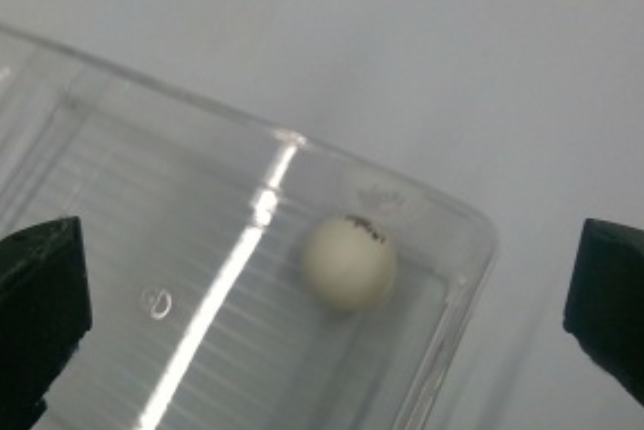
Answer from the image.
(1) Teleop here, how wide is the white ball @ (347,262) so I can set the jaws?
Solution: Approximately 38 mm
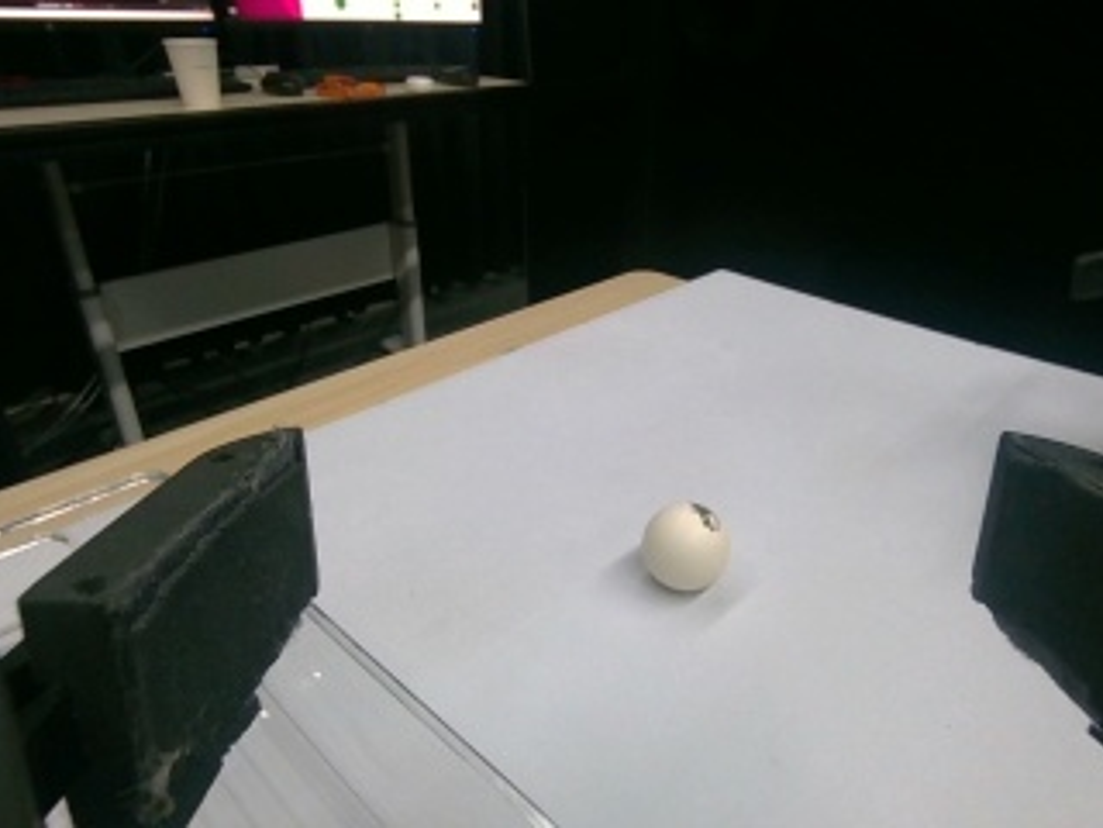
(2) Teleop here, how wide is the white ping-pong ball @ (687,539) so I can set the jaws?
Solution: Approximately 38 mm
